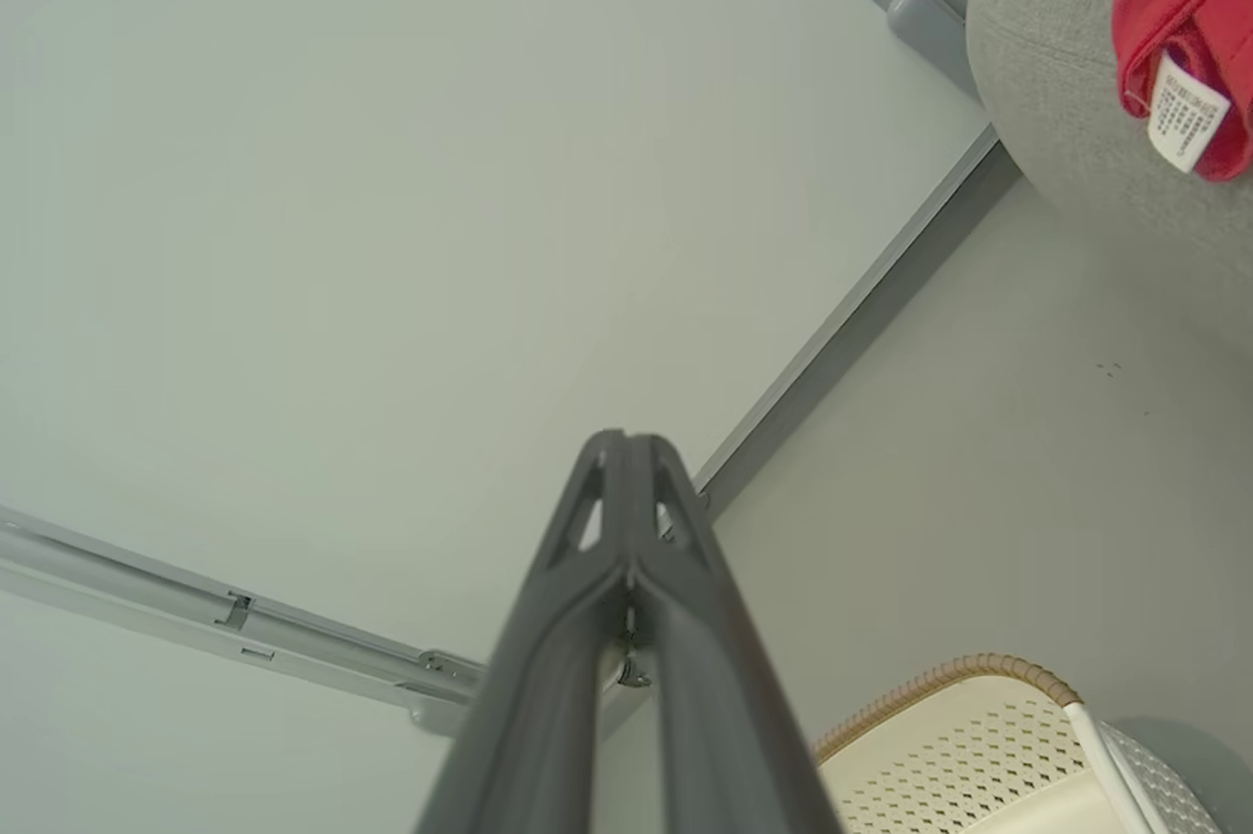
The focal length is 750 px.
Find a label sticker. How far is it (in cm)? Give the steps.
Pixel: (1186, 108)
Endpoints: (1155, 147), (1197, 79)
Apparent span = √((1197 - 1155)² + (147 - 79)²) = 80 px
Physical span ≈ 2.3 cm
Depth = focal length × physical span / apparent span = 750 × 2.3 / 80 = 21.6 cm
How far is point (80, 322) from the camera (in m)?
0.771
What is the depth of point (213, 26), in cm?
63.5
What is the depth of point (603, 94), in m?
0.683
